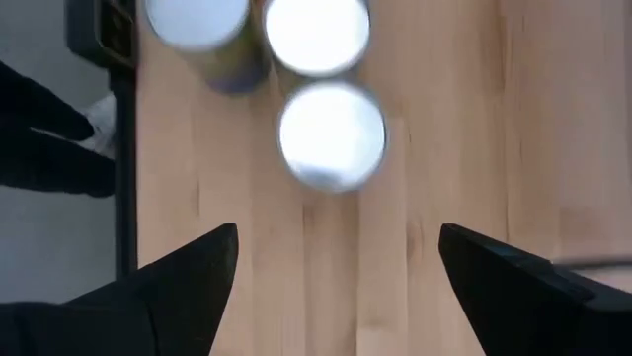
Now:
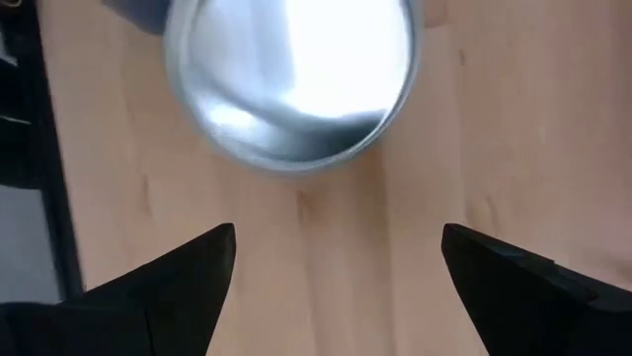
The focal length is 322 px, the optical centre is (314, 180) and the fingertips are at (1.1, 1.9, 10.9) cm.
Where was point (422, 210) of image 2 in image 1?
[380, 224]
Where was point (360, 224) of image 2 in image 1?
[342, 232]
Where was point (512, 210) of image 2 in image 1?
[432, 228]
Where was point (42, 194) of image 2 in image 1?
[117, 193]
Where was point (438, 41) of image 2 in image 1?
[398, 126]
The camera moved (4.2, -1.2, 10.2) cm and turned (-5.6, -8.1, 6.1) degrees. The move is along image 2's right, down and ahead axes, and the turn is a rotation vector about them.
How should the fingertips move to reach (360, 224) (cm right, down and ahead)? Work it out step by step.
In image 1: (342, 232)
Lens distortion: small
Without the rotation = (342, 232) rotated by (5.6, 8.1, -6.1) degrees = (392, 195)
Parallax in x = 392 − 360 = 32 px
Pixels from centre = 392 − 314 = 78 px
Depth = (focal length × move right − pixels from centre × move ahead) ÷ parallax = (322 × 4.2 − 78 × 10.2) ÷ 32 = (1352.4 − 795.6) ÷ 32 = 556.8 ÷ 32 = 17.4 cm
Right of the camera = (x − centre x) × depth ÷ focal length = (360 − 314) × 17.4 ÷ 322 = 2.5 cm
Down from the camera = (y − centre y) × depth ÷ focal length = (224 − 180) × 17.4 ÷ 322 = 2.4 cm
From the fingertips = (right, down, depth) − fingertips = (2.5, 2.4, 17.4) − (1.1, 1.9, 10.9) = (1.4, 0.5, 6.5) cm
If I closed now, would that point be between the fingertips? no
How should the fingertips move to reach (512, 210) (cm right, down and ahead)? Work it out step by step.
In image 1: (432, 228)
Lens distortion: small, but the shift is too small to rely on once the turn is undone
Depth by eye ≈ 17.1 cm
Right of the camera = (x − centre x) × depth ÷ focal length = (512 − 314) × 17.1 ÷ 322 = 10.5 cm
Down from the camera = (y − centre y) × depth ÷ focal length = (210 − 180) × 17.1 ÷ 322 = 1.6 cm
From the fingertips = (right, down, depth) − fingertips = (10.5, 1.6, 17.1) − (1.1, 1.9, 10.9) = (9.4, -0.3, 6.2) cm
If I closed now, would that point be between the fingertips? no
